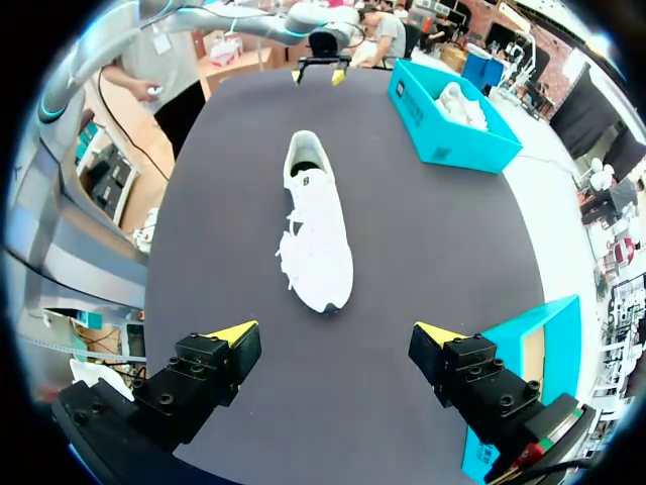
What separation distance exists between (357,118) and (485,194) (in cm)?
40.0

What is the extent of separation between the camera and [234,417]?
0.821 ft

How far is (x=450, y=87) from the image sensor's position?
0.473 m

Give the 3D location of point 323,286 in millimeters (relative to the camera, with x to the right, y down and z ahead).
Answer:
(-18, 51, 284)

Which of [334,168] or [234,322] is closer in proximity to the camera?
[234,322]

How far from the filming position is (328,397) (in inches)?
11.14

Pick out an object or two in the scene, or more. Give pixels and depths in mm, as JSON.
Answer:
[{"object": "shoe", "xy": [316, 227], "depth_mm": 295}]

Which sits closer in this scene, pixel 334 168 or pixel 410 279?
pixel 410 279

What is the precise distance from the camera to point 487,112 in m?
0.455

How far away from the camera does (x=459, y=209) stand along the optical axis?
42.5 cm

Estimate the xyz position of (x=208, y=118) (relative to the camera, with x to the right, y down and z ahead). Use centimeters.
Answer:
(-40.7, -41.1, 48.8)

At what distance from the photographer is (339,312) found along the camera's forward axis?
0.334 m

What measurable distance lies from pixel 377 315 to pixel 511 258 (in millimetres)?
379

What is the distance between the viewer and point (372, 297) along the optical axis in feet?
1.135

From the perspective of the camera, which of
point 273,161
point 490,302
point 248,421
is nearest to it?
point 248,421

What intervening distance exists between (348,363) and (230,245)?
11.50 inches

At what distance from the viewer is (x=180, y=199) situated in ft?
1.262

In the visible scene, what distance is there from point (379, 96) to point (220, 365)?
2.506 ft
